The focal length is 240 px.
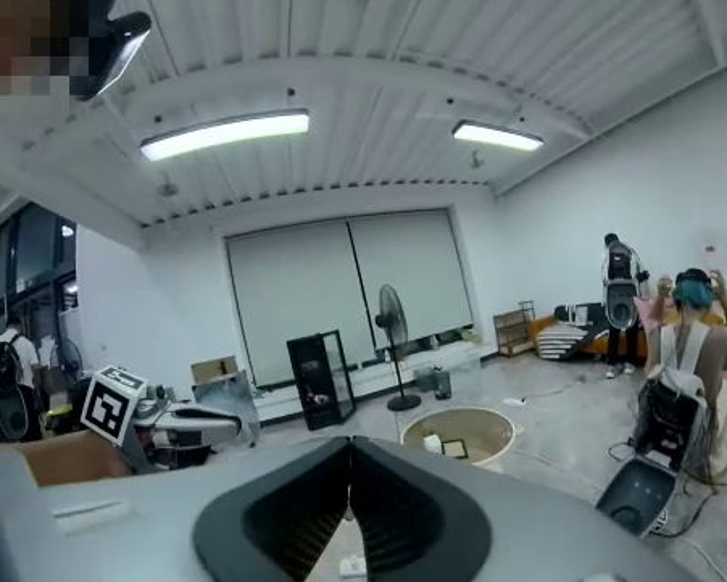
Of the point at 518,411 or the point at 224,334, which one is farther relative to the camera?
the point at 224,334

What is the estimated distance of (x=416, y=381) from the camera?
3.252 metres

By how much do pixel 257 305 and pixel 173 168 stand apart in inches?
77.03

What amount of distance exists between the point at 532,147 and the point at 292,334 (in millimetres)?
3755

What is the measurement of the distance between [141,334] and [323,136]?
3.426m

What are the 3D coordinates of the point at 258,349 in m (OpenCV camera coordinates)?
(-1.455, 0.778, 3.155)

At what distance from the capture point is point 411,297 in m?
3.743

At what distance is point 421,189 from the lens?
12.645 feet

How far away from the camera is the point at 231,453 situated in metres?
2.106

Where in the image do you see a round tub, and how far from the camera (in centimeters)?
[453,431], 135.3 centimeters

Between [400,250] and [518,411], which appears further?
[400,250]

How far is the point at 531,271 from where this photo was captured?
3.786 m

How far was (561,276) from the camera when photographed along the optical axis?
10.699 ft

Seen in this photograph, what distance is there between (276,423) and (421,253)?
3.304 meters

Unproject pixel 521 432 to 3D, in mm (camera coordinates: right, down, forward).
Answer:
(1269, 1076, 1544)

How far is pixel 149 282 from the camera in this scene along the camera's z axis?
2.783m

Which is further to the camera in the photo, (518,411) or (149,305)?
(149,305)

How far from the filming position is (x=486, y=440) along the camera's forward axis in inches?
45.18
